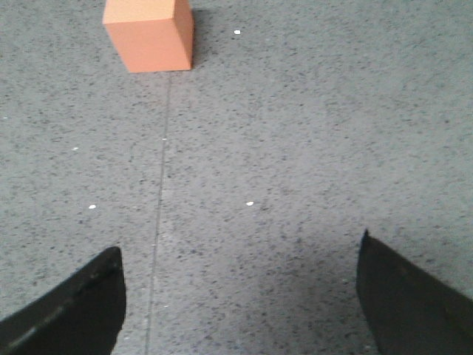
Operator: image from the wrist: is it up or down to get on the orange cube
Use a full sentence.
Robot: As shown by the wrist cam, the gripper reaches the orange cube in aim by moving up.
